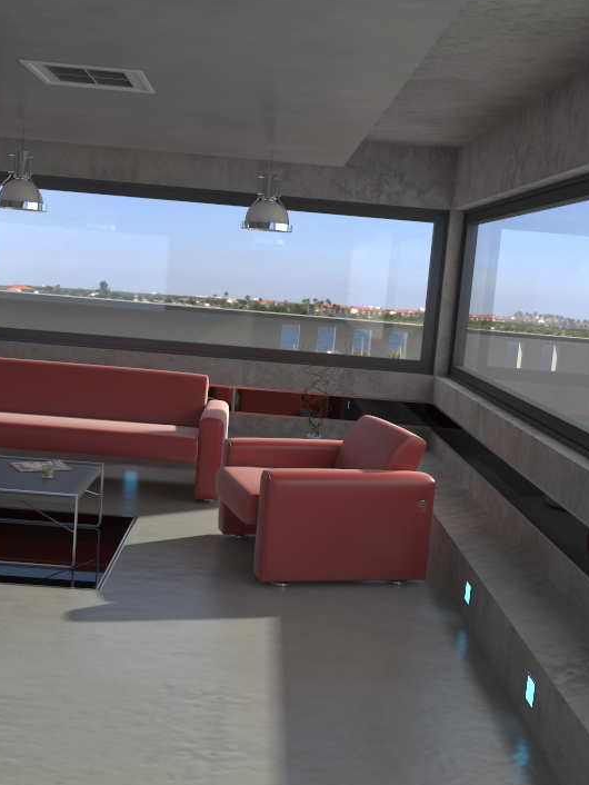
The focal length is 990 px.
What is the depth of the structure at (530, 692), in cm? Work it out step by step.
Opposite edges: (532, 678), (528, 707)
Physical size ≈ 12.1 cm
Size in the image = sqrt((532 - 528)^2 + (707 - 678)^2) = 29 px
Depth = focal length * physical size / size in the image = 990 * 12.1 / 29 = 413.1 cm
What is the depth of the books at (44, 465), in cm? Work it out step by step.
Opposite edges: (11, 466), (68, 465)
Physical size ≈ 36.4 cm
Size in the image = sqrt((68 - 11)^2 + (466 - 465)^2) = 57 px
Depth = focal length * physical size / size in the image = 990 * 36.4 / 57 = 632.2 cm
